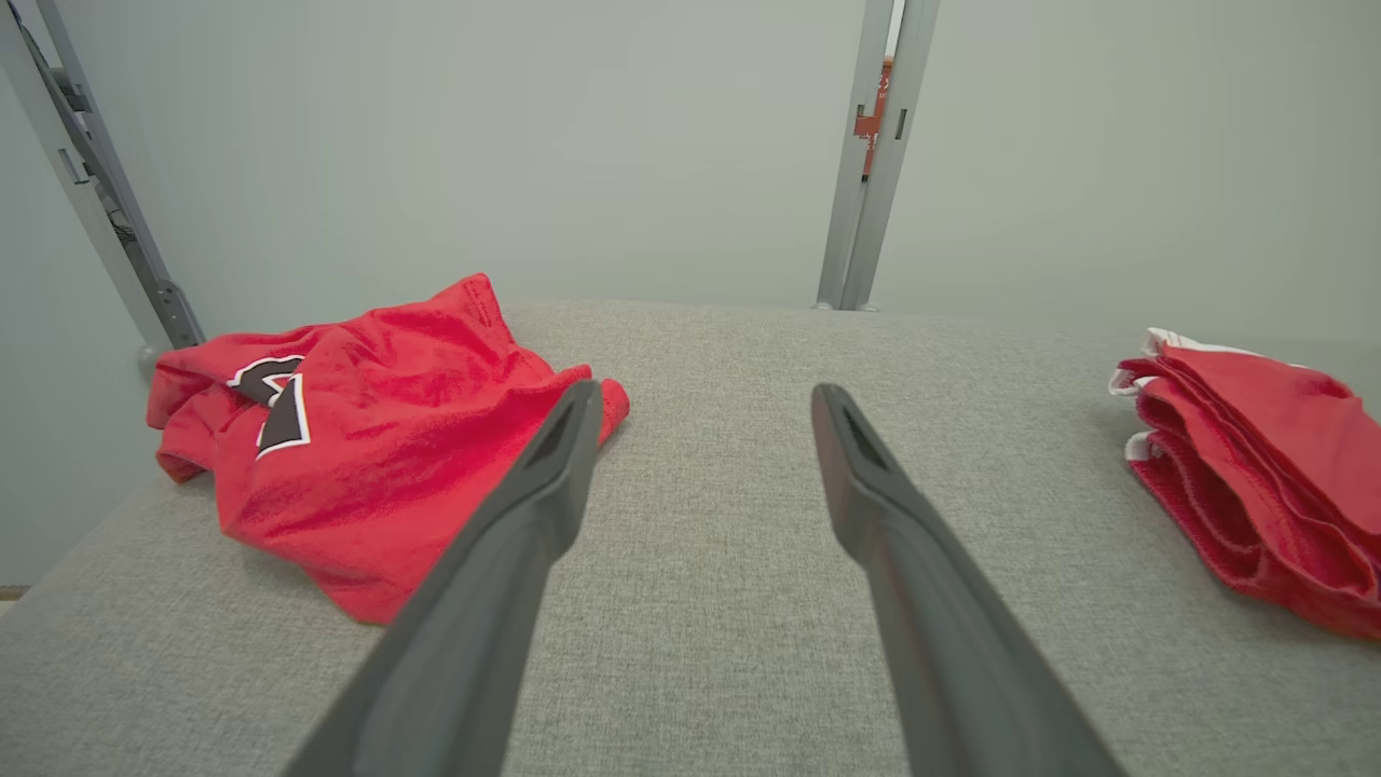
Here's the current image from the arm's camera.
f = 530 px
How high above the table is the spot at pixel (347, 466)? About 1.6 inches
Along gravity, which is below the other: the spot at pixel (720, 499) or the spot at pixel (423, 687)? The spot at pixel (720, 499)
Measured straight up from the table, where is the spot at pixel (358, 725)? About 5.4 inches
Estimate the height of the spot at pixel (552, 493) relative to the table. About 5.3 inches
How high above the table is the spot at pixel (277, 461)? About 1.8 inches
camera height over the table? About 7.7 inches
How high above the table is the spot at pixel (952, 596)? About 5.4 inches
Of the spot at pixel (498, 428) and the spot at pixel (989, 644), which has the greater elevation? The spot at pixel (989, 644)
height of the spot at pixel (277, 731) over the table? About 0.0 inches
